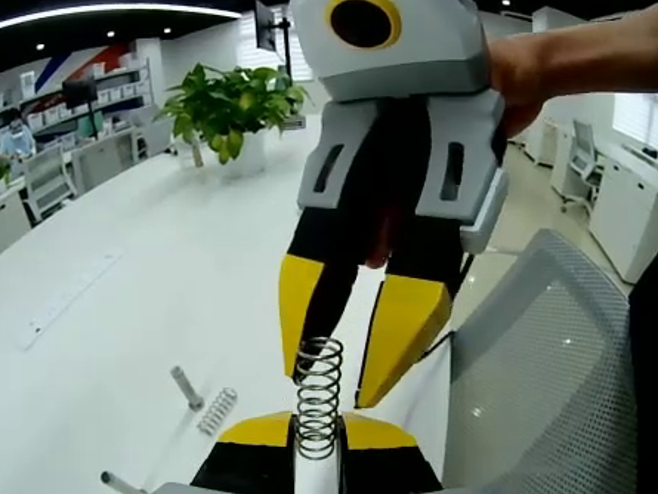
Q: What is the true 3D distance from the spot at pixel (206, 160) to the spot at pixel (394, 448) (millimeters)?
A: Best guess: 1144 mm.
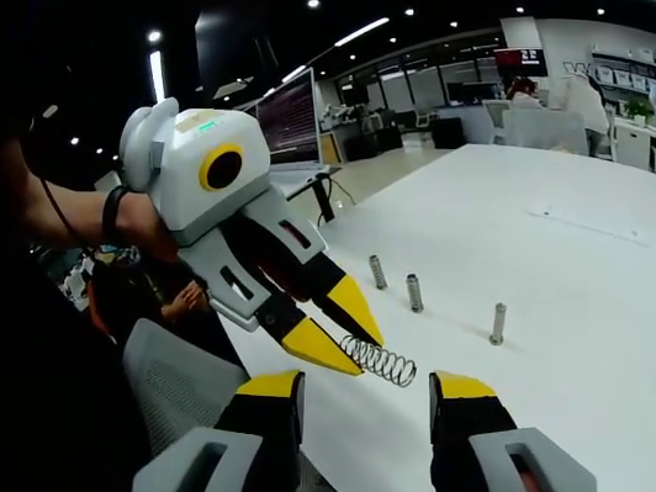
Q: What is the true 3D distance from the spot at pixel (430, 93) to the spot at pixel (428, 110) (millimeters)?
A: Best guess: 436 mm.
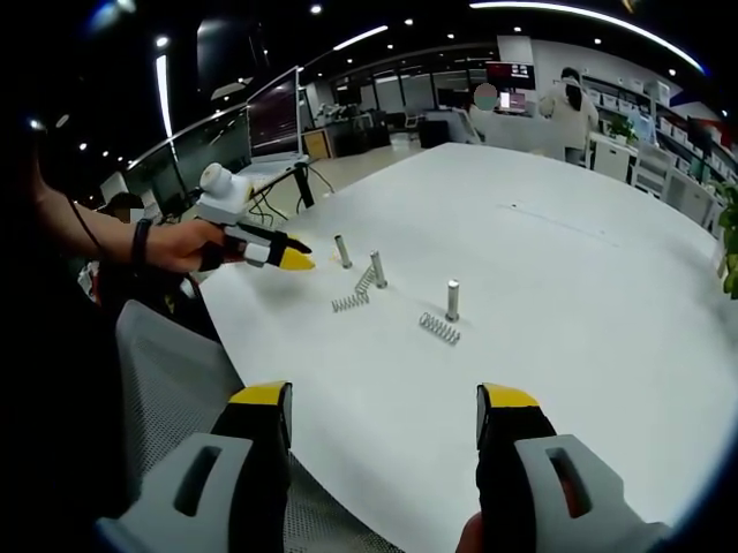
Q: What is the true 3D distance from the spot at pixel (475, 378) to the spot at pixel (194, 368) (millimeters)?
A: Best guess: 343 mm.
